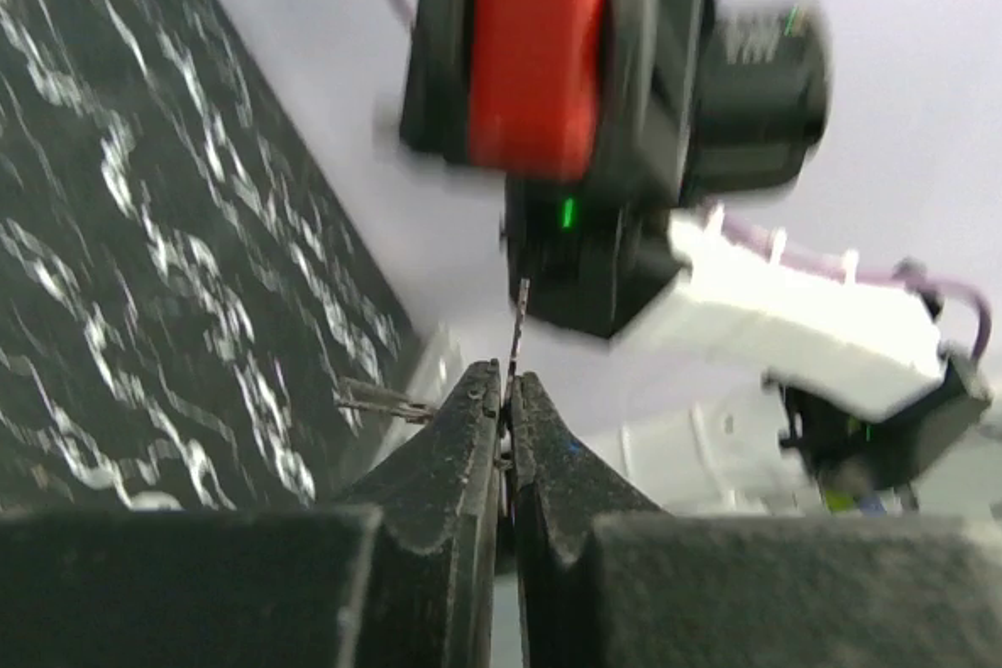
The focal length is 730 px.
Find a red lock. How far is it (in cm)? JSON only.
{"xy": [535, 85], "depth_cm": 9.7}
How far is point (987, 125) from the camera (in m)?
0.642
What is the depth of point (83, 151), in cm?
45.1
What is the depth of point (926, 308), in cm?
39.0
